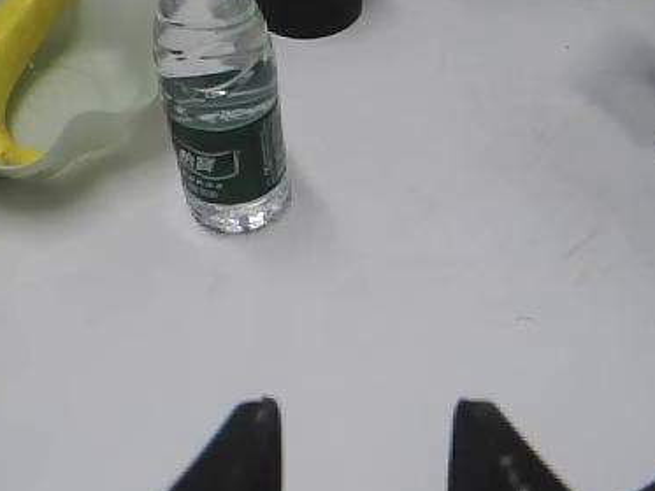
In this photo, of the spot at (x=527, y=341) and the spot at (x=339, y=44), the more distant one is the spot at (x=339, y=44).
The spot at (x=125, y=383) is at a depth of 421mm.
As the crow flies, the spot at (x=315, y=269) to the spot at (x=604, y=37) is 279mm.
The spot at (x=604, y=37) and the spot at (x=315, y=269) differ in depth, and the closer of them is the spot at (x=315, y=269).
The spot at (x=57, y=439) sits 403mm from the camera.
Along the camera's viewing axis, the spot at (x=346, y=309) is 445mm out.
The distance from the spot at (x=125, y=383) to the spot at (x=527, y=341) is 198mm.
